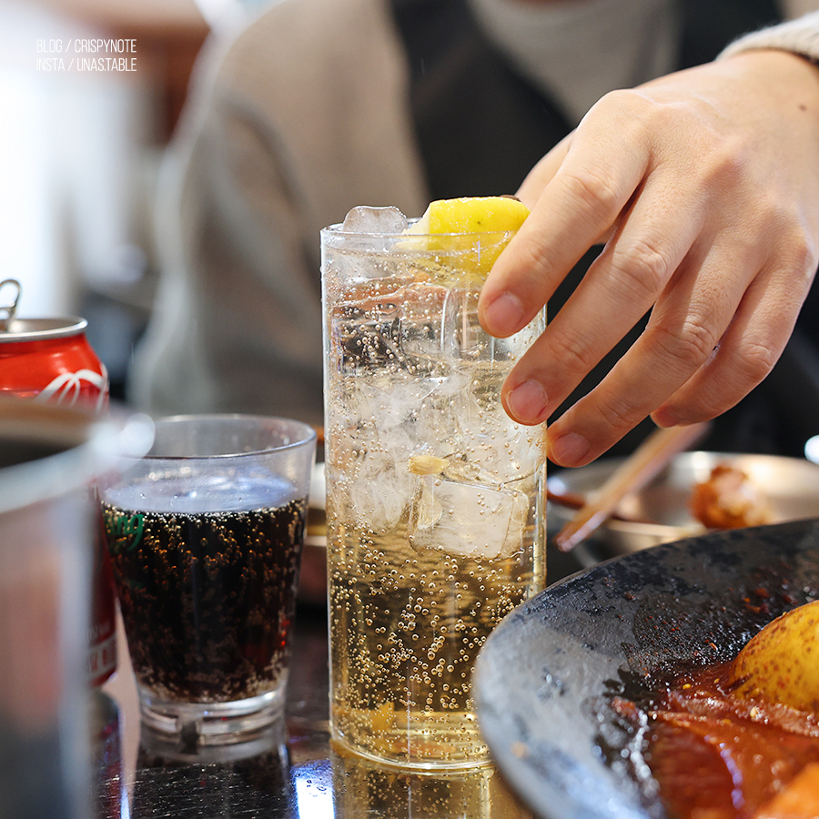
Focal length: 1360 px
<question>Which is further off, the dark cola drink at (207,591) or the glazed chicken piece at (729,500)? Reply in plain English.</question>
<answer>The glazed chicken piece is further.</answer>
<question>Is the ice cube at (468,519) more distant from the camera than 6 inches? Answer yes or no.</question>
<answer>yes</answer>
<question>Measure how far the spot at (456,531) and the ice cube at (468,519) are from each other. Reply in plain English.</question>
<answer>Around 0.2 inches.</answer>
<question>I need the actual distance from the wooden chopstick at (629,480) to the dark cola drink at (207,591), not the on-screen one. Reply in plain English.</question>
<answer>9.0 inches or so.</answer>
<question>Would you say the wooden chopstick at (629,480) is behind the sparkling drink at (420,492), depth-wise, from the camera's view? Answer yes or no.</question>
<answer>yes</answer>
